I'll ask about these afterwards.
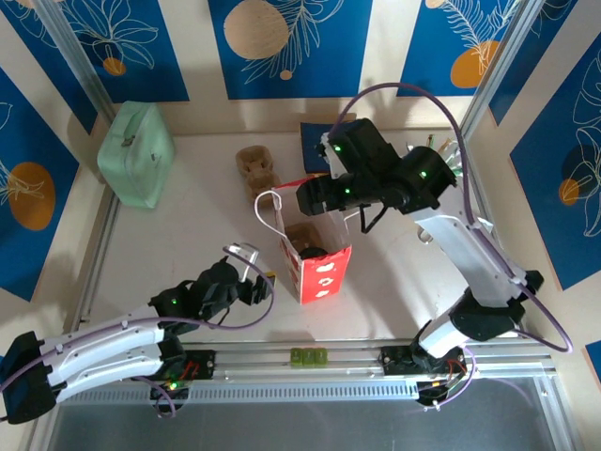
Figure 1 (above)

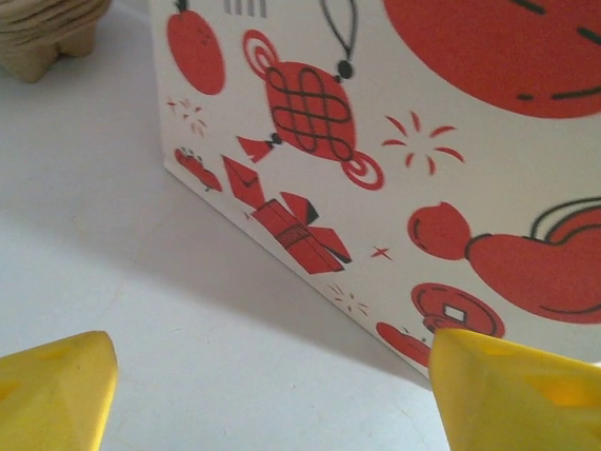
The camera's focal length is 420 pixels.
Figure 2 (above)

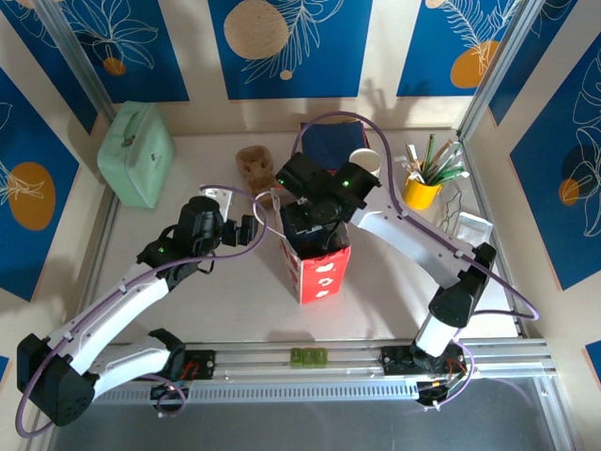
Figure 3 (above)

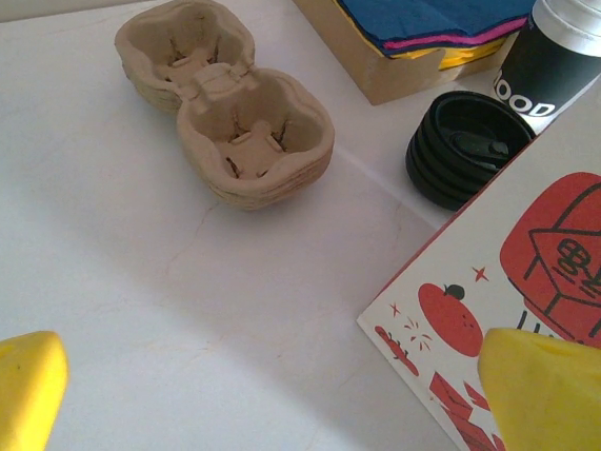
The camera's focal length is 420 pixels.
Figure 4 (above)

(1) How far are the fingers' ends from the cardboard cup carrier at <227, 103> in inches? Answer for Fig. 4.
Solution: 10.3 inches from the fingertips.
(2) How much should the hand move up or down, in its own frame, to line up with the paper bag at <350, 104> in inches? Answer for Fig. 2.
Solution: Go 1.7 inches up.
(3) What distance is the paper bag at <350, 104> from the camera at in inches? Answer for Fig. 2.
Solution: About 4.8 inches.
